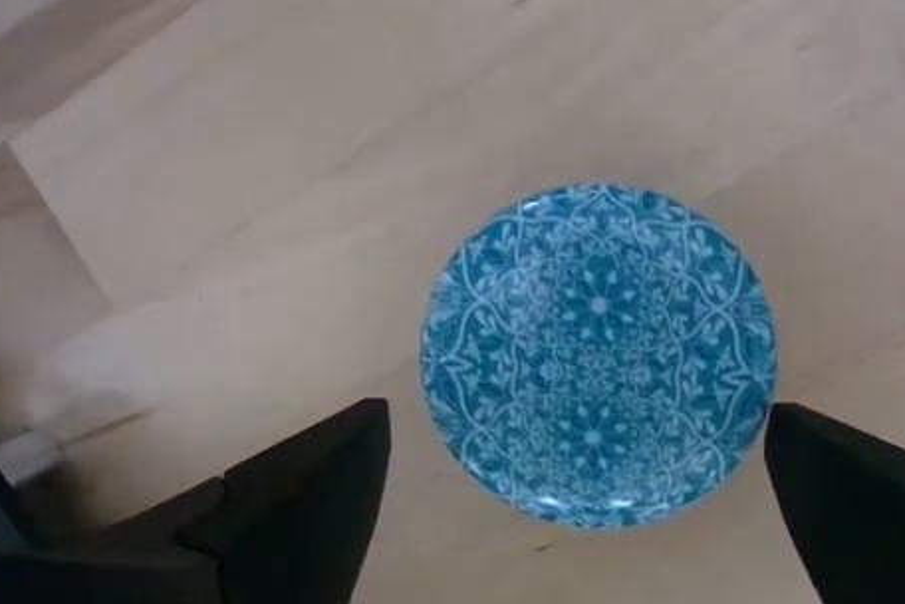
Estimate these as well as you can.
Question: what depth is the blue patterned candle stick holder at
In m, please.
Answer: around 0.111 m

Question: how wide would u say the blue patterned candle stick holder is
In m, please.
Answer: around 0.063 m

